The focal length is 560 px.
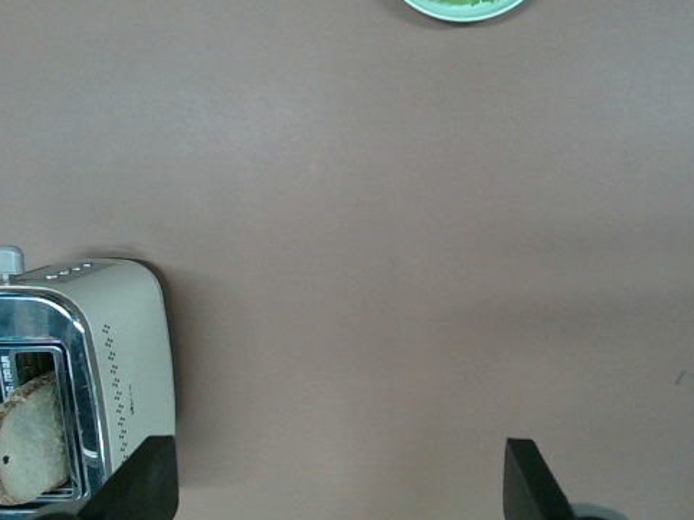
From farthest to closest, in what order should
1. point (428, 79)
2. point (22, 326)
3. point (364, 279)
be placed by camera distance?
1. point (364, 279)
2. point (428, 79)
3. point (22, 326)

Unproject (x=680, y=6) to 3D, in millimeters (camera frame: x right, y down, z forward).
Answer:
(354, -270, 569)

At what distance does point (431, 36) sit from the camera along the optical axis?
59.4 cm

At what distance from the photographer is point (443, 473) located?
0.678m

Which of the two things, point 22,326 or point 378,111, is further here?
point 378,111

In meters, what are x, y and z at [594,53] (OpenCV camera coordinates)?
(0.266, -0.222, 0.584)

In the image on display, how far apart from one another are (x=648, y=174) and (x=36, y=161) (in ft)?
2.274

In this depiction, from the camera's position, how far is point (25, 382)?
51.7 cm

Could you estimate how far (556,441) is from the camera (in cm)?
66.0

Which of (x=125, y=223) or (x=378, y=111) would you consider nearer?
(x=378, y=111)

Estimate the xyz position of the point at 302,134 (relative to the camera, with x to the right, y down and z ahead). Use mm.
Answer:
(-49, -140, 623)

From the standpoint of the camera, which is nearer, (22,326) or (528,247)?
(22,326)

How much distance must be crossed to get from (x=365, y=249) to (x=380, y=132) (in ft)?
0.430

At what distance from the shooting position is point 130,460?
5.36 inches

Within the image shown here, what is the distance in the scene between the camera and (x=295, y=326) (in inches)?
26.01

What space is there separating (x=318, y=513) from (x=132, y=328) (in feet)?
1.087

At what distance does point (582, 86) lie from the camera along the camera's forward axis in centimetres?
59.0

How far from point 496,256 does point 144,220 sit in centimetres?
40.7

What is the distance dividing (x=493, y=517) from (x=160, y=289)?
19.36 inches

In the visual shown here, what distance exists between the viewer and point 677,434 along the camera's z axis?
0.647m

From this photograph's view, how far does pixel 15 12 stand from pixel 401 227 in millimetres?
487

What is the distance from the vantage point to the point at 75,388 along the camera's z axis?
50.7 cm

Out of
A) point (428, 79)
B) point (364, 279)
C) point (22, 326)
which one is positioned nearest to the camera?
point (22, 326)
